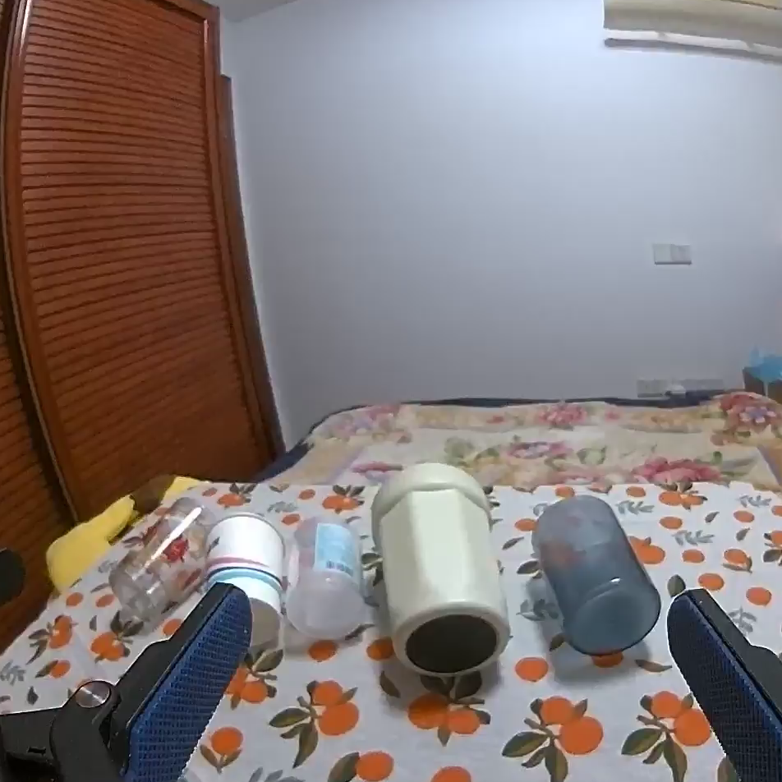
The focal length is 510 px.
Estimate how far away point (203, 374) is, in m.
1.18
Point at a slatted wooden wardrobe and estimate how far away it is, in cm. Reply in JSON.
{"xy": [37, 327], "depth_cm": 65.4}
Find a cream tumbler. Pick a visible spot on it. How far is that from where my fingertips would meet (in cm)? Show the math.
Where the fingertips would meet: at (464, 583), depth ≈ 12.9 cm
Cream tumbler: at (430, 516), depth ≈ 32.5 cm
Forward = object depth - fingertip depth = 32.5 - 12.9 = 19.6 cm
Right of the fingertips ≈ -2.0 cm
Down from the fingertips ≈ 1.0 cm
Total distance = √(forward² + right² + down²) = √(19.6² + (-2.0)² + 1.0²) = 19.7 cm
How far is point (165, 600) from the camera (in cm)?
34.6
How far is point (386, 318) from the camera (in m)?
2.26
